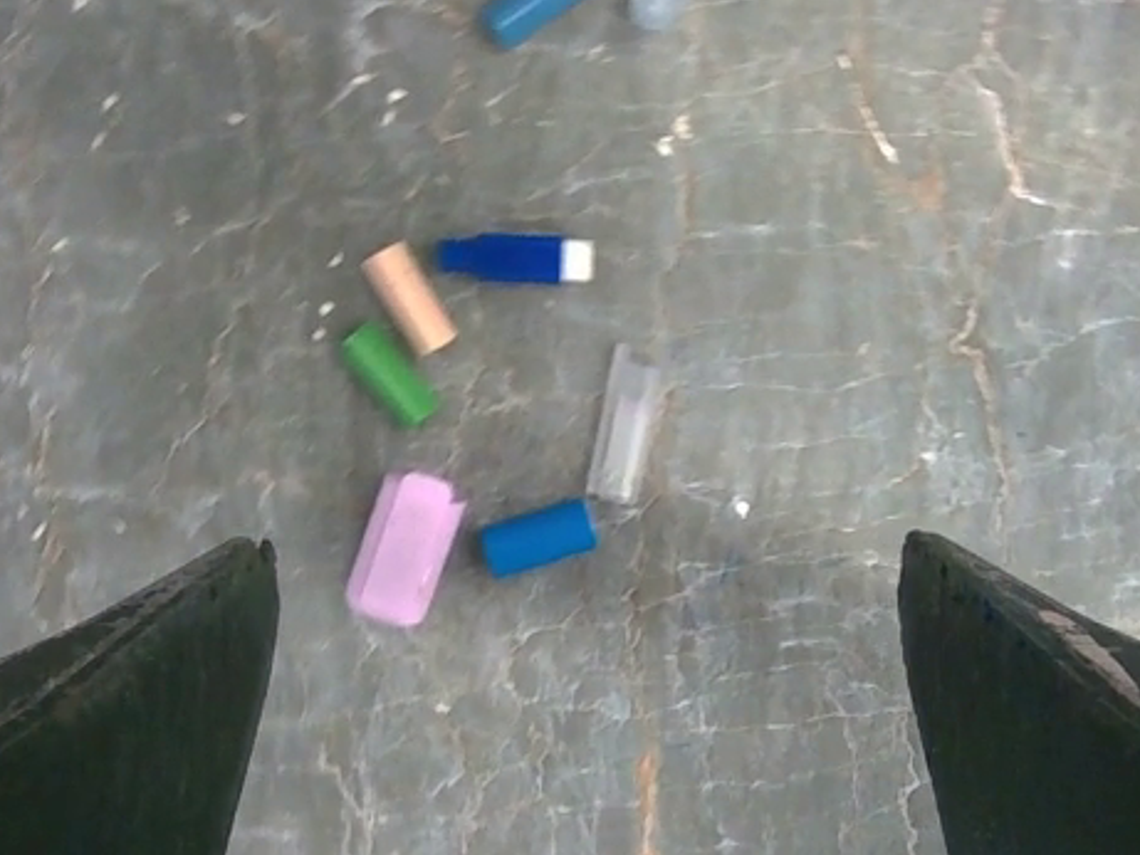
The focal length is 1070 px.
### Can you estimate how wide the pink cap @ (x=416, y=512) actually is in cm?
2.3 centimetres.

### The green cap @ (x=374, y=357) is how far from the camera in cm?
28.9 centimetres.

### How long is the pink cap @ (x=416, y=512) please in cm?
4.4 centimetres.

